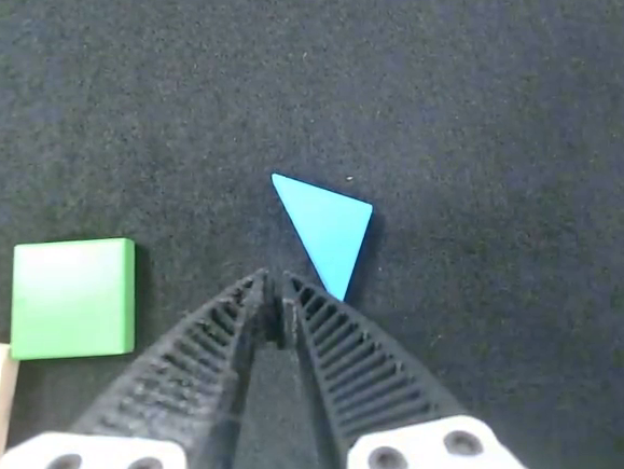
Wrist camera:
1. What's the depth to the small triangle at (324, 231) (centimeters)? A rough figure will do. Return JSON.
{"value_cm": 15}
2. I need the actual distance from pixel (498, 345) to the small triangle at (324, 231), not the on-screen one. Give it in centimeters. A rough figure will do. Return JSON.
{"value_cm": 7}
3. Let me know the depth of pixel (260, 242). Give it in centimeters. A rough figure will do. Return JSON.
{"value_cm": 16}
